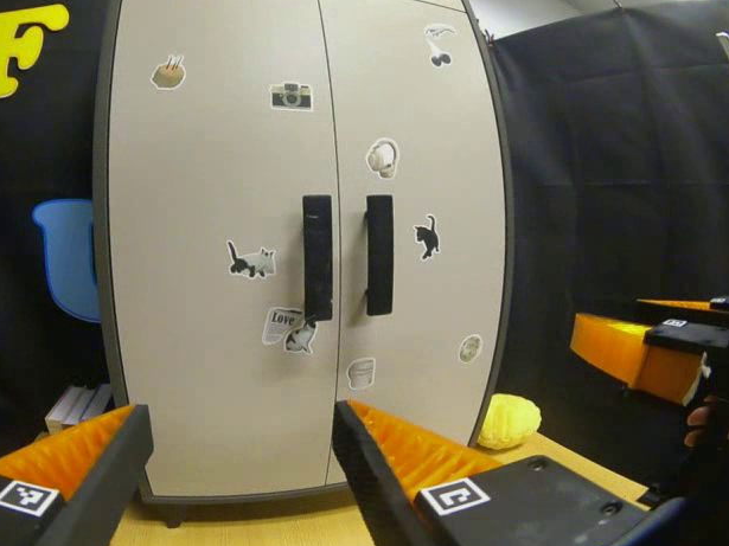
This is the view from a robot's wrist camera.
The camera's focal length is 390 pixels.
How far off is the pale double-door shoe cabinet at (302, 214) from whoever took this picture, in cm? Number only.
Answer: 38
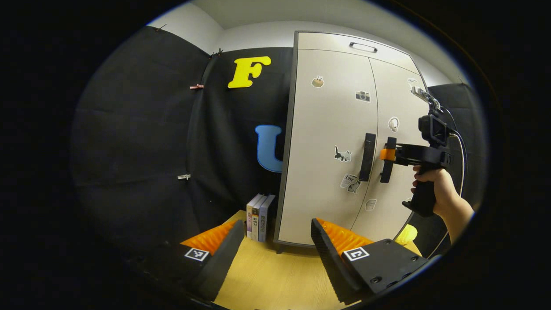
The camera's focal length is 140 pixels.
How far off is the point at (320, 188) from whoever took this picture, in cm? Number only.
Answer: 40
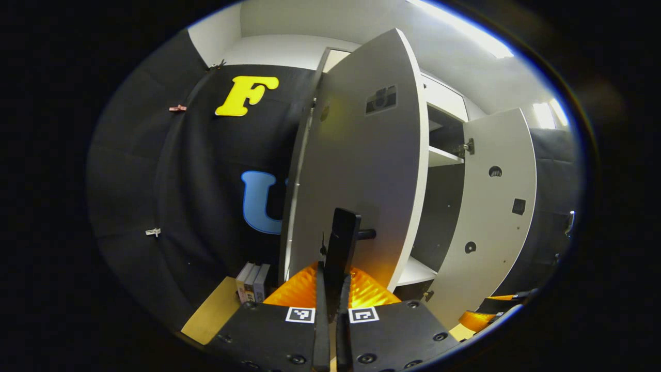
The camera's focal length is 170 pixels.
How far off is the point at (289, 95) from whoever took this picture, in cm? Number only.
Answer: 57
